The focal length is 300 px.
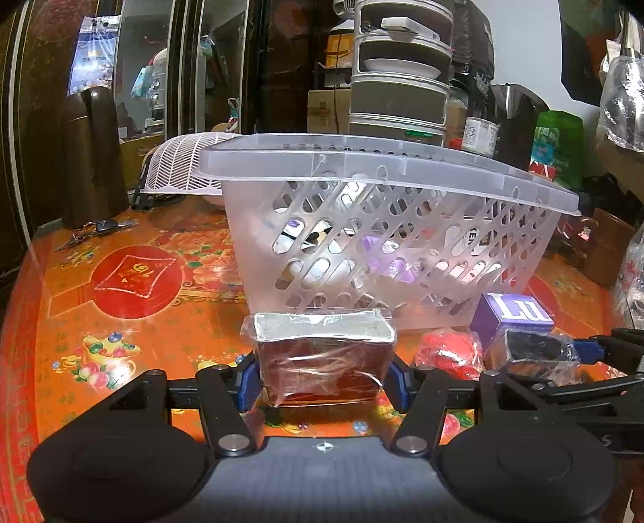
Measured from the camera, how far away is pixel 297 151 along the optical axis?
13.4 cm

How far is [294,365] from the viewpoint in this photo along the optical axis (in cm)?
12.1

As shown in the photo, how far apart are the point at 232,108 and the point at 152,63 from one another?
0.800m

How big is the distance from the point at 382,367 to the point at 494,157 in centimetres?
52.4

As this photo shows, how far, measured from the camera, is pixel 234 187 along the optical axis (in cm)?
15.3

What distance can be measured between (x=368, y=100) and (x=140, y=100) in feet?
6.804

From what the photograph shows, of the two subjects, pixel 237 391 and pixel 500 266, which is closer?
pixel 237 391

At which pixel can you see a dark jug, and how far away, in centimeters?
[91, 157], 37.2 centimeters

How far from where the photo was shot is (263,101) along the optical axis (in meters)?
1.093

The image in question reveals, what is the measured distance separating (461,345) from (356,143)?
0.778ft

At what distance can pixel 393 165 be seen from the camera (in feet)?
0.455

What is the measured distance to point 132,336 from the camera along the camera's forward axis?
0.665ft

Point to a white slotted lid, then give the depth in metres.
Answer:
(181, 165), 0.342 metres

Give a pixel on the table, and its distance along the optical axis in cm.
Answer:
(133,281), 27.1 cm

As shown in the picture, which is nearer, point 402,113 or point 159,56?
point 402,113

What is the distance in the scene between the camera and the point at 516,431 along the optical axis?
0.053 meters

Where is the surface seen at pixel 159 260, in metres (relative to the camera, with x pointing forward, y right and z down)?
(0.313, -0.190, -0.028)

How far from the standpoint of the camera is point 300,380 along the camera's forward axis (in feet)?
0.409

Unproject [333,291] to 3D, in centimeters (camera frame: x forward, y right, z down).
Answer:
(19.9, 0.7, 0.4)

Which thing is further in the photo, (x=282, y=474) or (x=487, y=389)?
(x=487, y=389)

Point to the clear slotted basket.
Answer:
(386,225)
